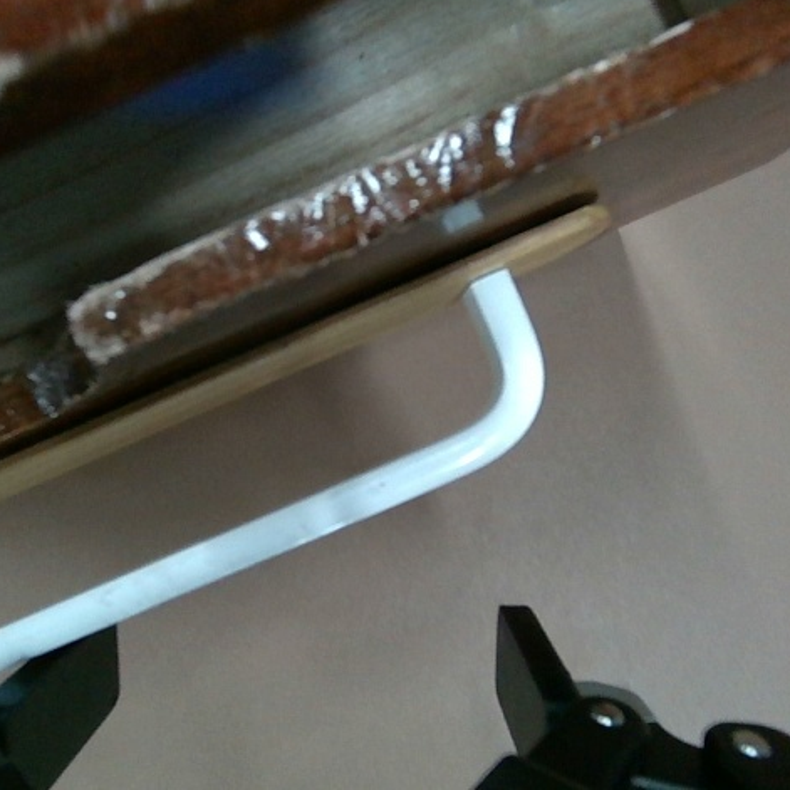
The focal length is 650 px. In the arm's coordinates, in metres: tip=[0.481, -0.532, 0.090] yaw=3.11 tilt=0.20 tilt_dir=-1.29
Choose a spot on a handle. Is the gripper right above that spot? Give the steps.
Handle: pixel (311, 522)
Where the gripper would land: (338, 573)
Offset right in the picture ≈ 0.008 m (as if seen from straight overhead; perspective puts the point's pixel left of the landing spot)
Offset up in the picture ≈ 0.034 m
Picture right, in the arm's axes = (cos(yaw), sin(yaw)) = (cos(3.11), sin(3.11)) = (-1.000, 0.032)
Picture up, in the arm's axes = (-sin(yaw), cos(yaw)) = (-0.032, -1.000)
Move = offset right * picture right + offset up * picture up = 0.008 * (-1.000, 0.032) + 0.034 * (-0.032, -1.000) = (-0.009, -0.034) m
New position = tip + move = (0.481, -0.532) + (-0.009, -0.034) = (0.472, -0.566) m
Distance to move = sqrt((-0.009)^2 + (-0.034)^2) = 0.035 m
Lined up (within 0.02 m)? 0.035 >= 0.02, so no
